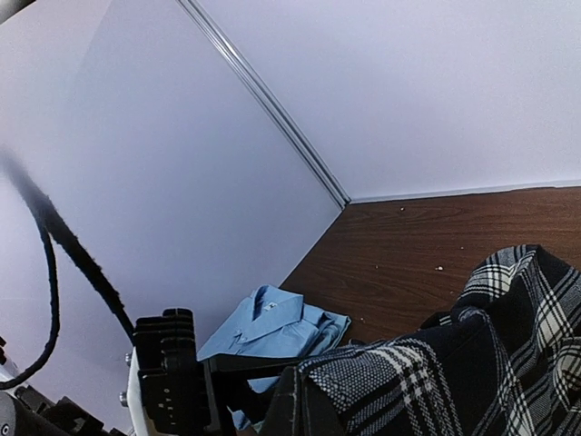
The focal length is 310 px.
Taking depth into account, what's the distance between the surface at column 248, row 213 and the surface at column 326, row 74?

36.3cm

Taking depth into account, what's the distance between the surface at column 502, row 112 and the surface at column 78, row 300?

85.3cm

Taking depth into account, what's the distance between the surface at column 207, row 143 and the surface at column 499, row 221?

61.1cm

Given 100cm, is the surface at column 248, row 213 nearer the camera than that?

yes

In terms of distance to the camera, which is greater: the surface at column 444, row 120 or the surface at column 326, row 74?

the surface at column 326, row 74

